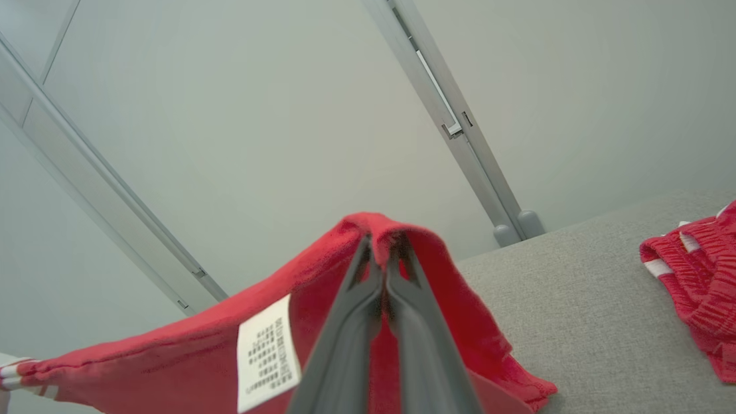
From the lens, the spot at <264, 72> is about 735 mm away.
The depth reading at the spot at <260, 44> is 708 mm.
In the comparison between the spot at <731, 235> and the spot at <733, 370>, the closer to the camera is the spot at <733, 370>.
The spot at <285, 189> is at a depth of 862 mm.
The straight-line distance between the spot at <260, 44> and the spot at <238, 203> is 433 mm.
